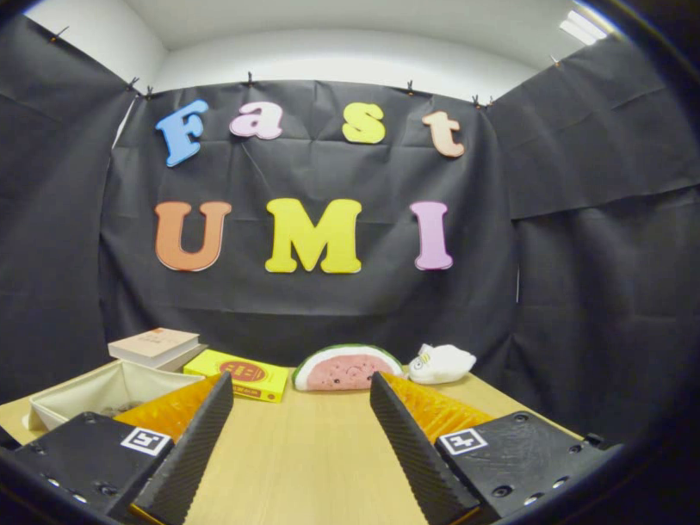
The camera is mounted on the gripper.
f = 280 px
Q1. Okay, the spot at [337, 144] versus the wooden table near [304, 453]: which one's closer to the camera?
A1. The wooden table near [304, 453].

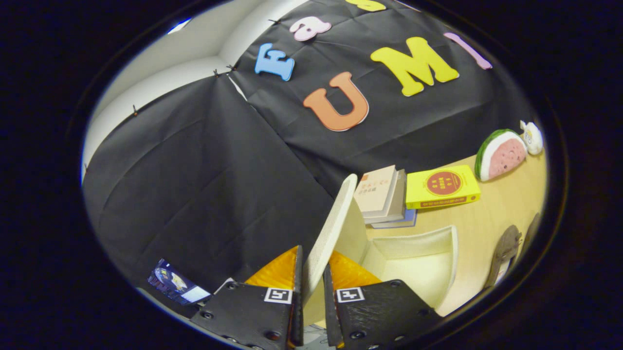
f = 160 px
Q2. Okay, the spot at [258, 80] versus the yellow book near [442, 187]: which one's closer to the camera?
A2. The yellow book near [442, 187].

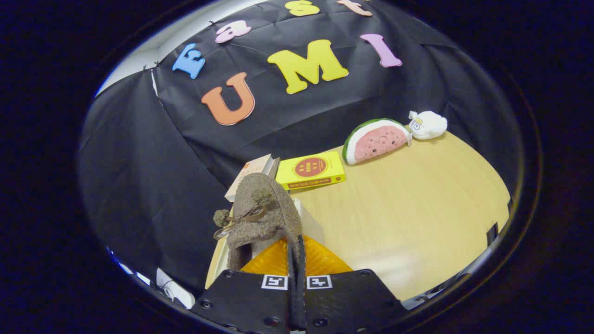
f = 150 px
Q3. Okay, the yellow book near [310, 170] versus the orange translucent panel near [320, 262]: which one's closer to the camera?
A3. The orange translucent panel.

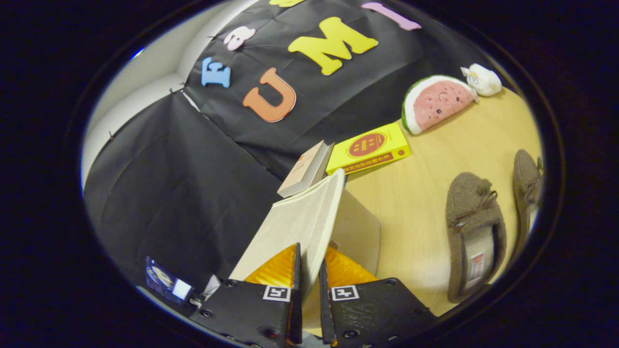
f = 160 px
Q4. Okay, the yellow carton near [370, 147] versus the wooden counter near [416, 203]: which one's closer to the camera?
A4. The wooden counter.

